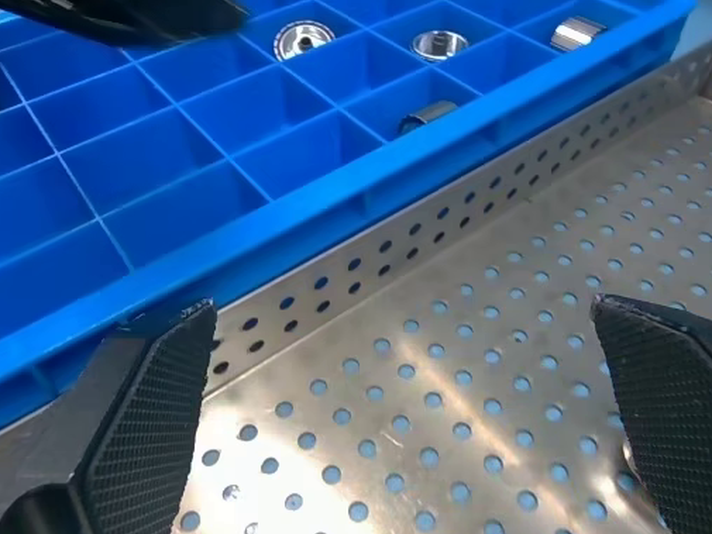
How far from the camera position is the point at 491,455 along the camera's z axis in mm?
197

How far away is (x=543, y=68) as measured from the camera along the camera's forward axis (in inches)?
9.88

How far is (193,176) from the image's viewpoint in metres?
0.237

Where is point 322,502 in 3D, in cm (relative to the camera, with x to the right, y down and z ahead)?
(-1.1, 7.9, 18.6)

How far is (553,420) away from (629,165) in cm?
15.9

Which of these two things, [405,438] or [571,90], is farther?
[571,90]

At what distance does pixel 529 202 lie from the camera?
0.278 m

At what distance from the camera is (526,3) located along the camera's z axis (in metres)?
0.348

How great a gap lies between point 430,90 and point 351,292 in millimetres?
124

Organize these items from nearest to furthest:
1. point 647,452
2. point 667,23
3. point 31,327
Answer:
1. point 647,452
2. point 31,327
3. point 667,23

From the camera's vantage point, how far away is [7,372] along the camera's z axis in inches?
6.17

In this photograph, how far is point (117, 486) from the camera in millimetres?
63

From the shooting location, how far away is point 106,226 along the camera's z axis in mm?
221

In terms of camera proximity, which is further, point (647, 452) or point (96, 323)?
point (96, 323)

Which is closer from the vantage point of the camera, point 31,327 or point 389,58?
point 31,327

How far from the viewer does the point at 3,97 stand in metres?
0.308

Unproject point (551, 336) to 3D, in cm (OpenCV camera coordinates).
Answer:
(8.0, 2.8, 22.9)

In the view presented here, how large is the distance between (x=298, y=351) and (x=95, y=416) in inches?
6.39

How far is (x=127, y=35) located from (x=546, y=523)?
0.187 meters

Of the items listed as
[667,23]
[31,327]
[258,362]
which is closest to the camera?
[31,327]

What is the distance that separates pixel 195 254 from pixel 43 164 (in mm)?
110

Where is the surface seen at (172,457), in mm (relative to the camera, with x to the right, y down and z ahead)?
(-26, 27, 79)
